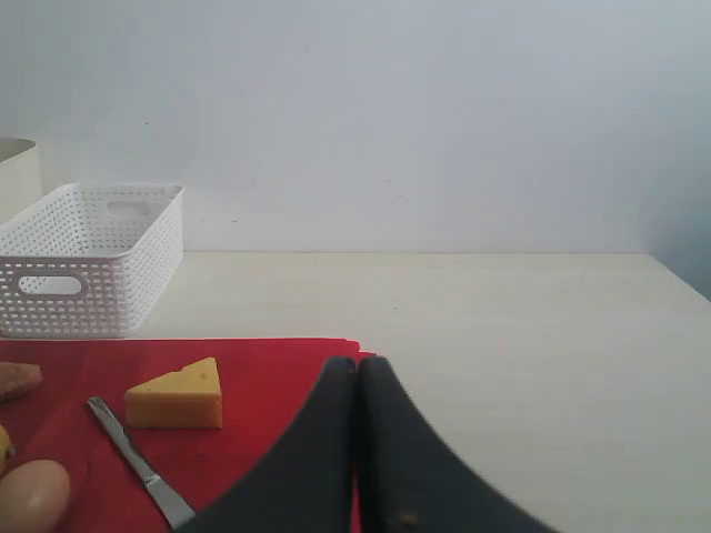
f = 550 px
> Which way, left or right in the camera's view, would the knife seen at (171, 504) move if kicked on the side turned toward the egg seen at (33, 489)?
right
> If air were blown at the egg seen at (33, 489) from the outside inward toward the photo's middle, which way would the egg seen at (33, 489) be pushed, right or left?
right
